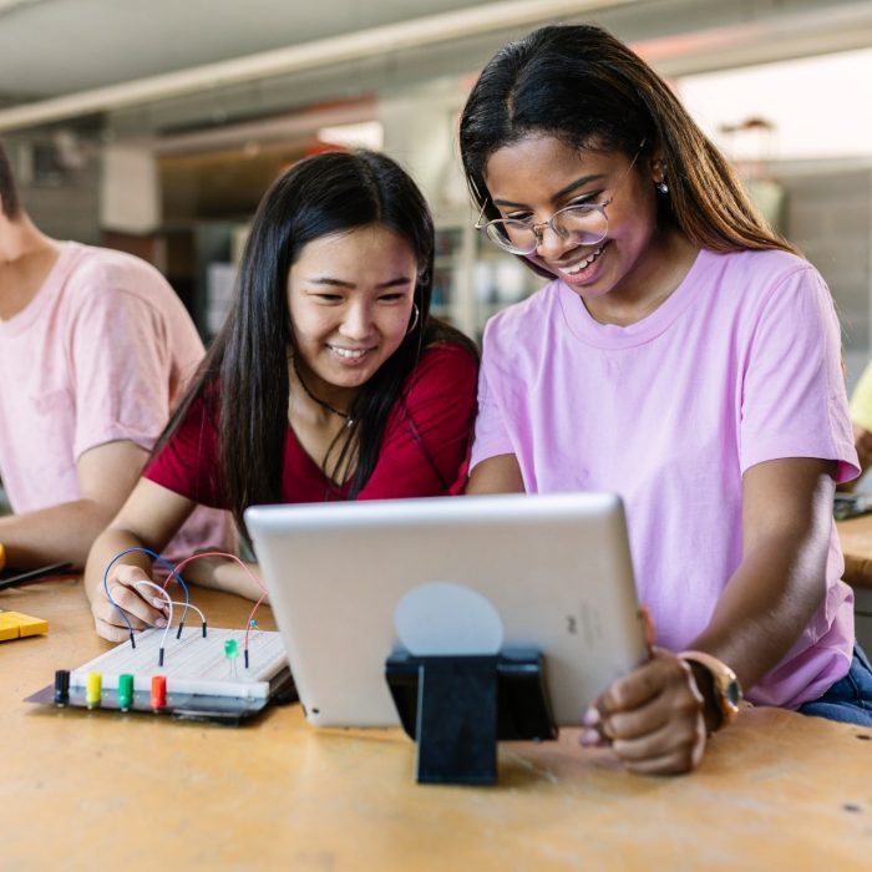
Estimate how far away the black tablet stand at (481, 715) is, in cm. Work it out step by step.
Opposite edges: (397, 713), (553, 714)
Physical size: about 13.3 cm
Size in the image = sqrt((553 - 397)^2 + (714 - 713)^2) = 156 px
Focal length: about 1120 px
Depth = focal length * physical size / size in the image = 1120 * 13.3 / 156 = 95.5 cm
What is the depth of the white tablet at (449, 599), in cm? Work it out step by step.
Opposite edges: (269, 604), (638, 604)
Physical size: about 30.6 cm
Size in the image = 638 - 269 = 369 px
Depth = focal length * physical size / size in the image = 1120 * 30.6 / 369 = 92.9 cm
